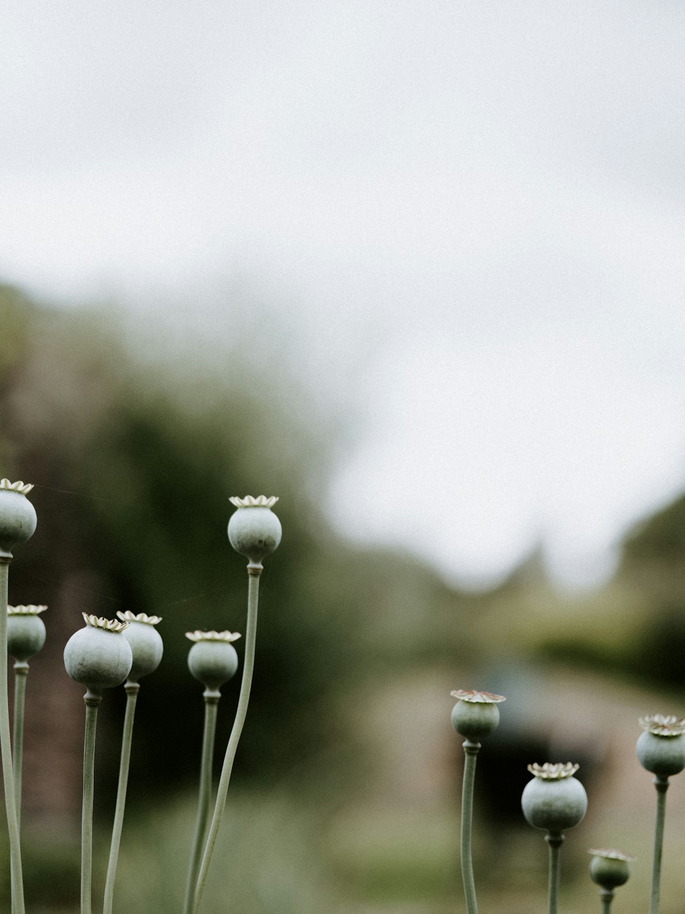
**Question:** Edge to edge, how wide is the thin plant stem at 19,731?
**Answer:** 5 millimetres

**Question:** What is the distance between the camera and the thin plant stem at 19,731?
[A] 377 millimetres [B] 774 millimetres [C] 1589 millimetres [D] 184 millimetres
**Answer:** B

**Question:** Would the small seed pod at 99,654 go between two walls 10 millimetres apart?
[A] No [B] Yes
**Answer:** A

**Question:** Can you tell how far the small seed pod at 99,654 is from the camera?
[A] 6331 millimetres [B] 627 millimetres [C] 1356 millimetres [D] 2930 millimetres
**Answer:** B

